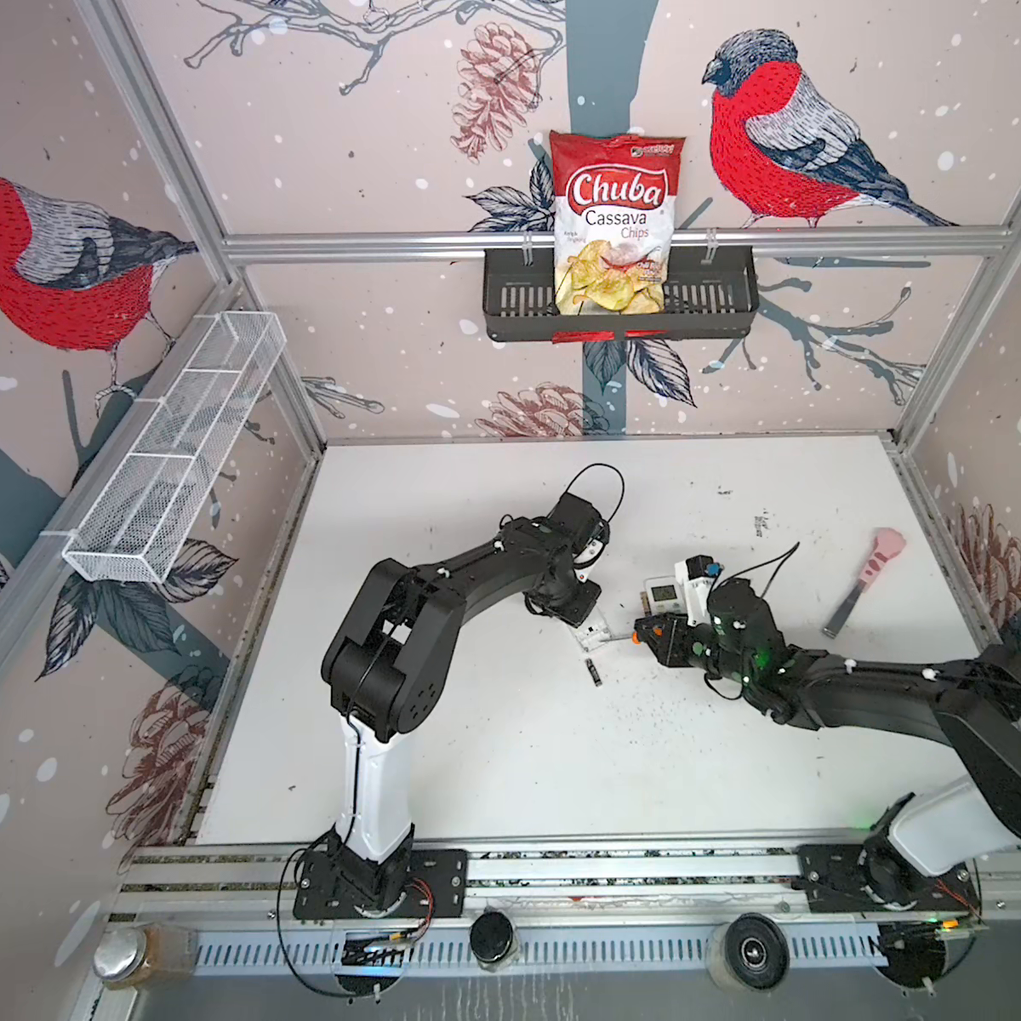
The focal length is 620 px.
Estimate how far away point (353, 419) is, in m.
1.238
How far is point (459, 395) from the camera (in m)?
1.206
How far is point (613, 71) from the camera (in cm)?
81.0
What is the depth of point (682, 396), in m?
1.223
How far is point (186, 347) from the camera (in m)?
0.865
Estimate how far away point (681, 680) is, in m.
0.917
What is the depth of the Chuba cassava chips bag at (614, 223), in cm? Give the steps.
Real size ≈ 16.4 cm
Endpoints: (556, 223), (672, 223)
Size in the image = 672 - 556 = 116 px
Distance = focal length · real size / size in the image = 620 · 16.4 / 116 = 87.7 cm
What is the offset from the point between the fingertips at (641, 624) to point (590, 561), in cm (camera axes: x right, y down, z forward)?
-7.4, -9.3, -3.6
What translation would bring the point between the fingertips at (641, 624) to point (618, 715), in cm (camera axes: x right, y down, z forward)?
-3.2, 13.1, -0.4
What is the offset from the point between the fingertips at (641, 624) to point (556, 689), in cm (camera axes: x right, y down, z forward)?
-12.3, 10.0, 1.8
